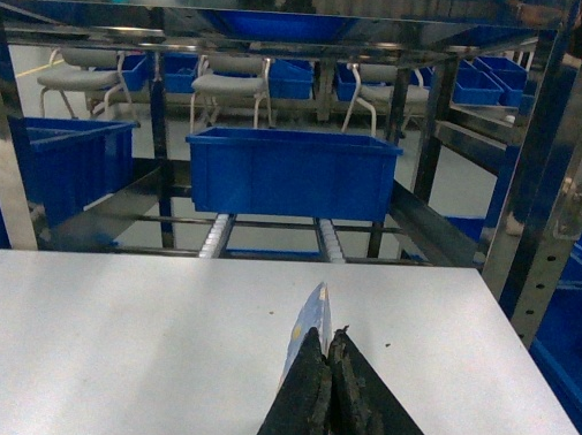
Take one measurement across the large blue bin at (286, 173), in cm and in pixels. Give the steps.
True span ≈ 44.1 cm
Endpoints: (191, 168), (392, 179)
Span in the image = √((392 - 191)² + (179 - 168)²) = 201 px
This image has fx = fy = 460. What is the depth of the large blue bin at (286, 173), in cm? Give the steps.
Distance = focal length · true span / span in the image = 460 · 44.1 / 201 = 100.9 cm
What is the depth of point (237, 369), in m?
0.45
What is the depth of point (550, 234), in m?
0.63
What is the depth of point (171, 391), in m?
0.42
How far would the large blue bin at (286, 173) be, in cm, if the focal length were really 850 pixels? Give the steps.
Distance = focal length · true span / span in the image = 850 · 44.1 / 201 = 186.5 cm
